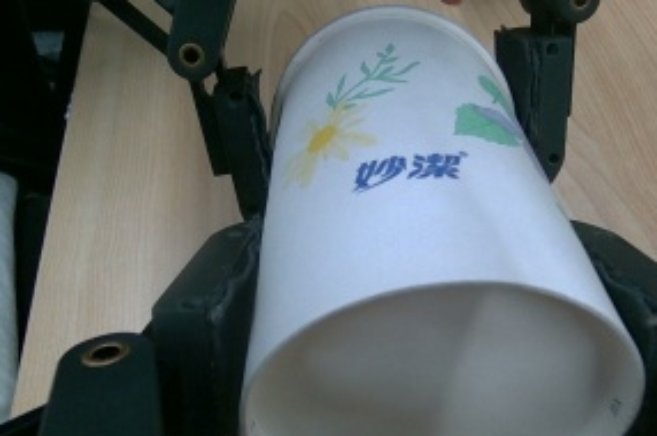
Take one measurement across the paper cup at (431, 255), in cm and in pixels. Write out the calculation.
True size ~ 4.5 cm
Edge pixels: (263, 255), (584, 255)
Apparent size = 584 - 263 = 321 px
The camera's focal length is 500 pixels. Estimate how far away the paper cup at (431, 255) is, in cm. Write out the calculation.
Depth = focal length * true size / apparent size = 500 * 4.5 / 321 = 7.0 cm
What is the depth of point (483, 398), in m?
0.07
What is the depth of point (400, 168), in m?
0.07
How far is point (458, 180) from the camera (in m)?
0.07
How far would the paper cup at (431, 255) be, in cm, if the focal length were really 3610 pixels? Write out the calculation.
Depth = focal length * true size / apparent size = 3610 * 4.5 / 321 = 50.6 cm
